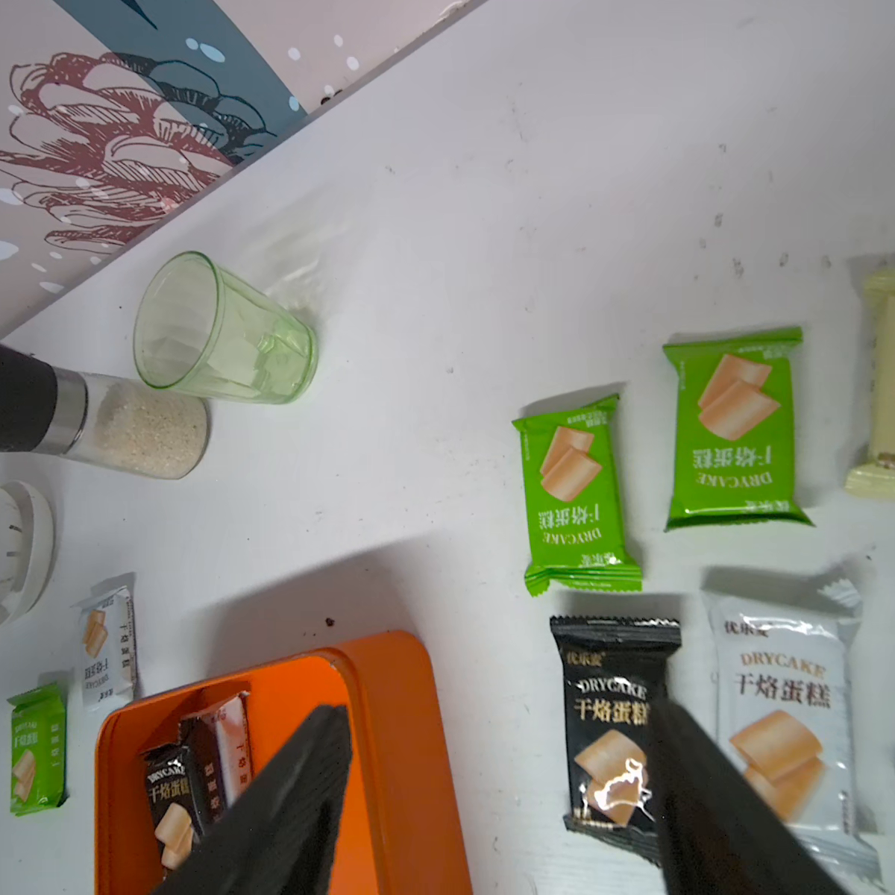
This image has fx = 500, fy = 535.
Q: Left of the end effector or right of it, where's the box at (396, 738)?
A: Left.
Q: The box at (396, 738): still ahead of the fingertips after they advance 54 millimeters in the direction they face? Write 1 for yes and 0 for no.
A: 1
